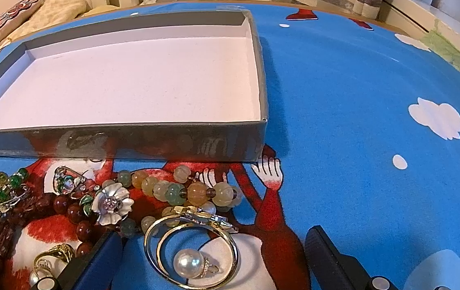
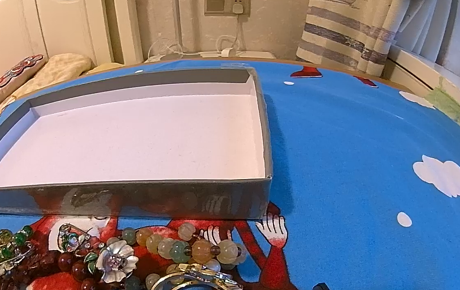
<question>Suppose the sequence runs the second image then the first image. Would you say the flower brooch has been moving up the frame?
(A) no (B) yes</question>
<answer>(B) yes</answer>
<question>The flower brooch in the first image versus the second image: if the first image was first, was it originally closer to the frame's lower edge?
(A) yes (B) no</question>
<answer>(B) no</answer>
